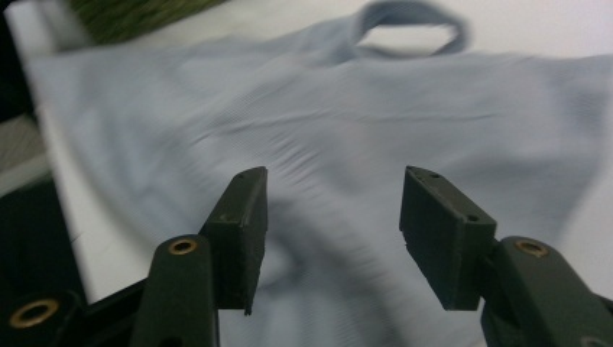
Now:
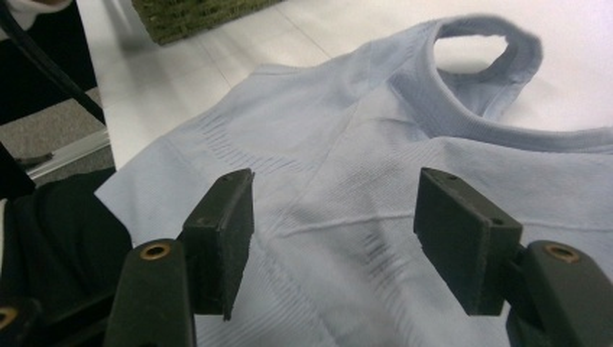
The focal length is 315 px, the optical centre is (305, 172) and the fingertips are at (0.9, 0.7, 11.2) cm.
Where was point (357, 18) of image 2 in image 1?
[293, 15]
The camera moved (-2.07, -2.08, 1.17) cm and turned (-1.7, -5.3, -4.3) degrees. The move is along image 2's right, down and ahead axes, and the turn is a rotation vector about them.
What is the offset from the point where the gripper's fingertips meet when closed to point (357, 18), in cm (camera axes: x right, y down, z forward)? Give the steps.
In image 1: (293, 15)
Lens distortion: small
Corrected for the turn = (293, 15) rotated by (1.7, 5.3, 4.3) degrees = (335, 3)
Shift in x = 335 - 357 = -22 px
Pixels from centre = 335 - 305 = 30 px
Depth = (focal length * move right - pixels from centre * move ahead) / shift = (315 * (-2.07) - 30 * 1.17) / (-22) = (-652.05 - 35.1) / (-22) = -687.15 / (-22) = 31.2 cm
Right of the camera: about 5.2 cm
Down from the camera: about -15.4 cm
Offset = (right, down, depth) - fingertips = (5.2, -15.4, 31.2) - (0.9, 0.7, 11.2) = (4.3, -16.1, 20.0) cm
Between the fingers? no
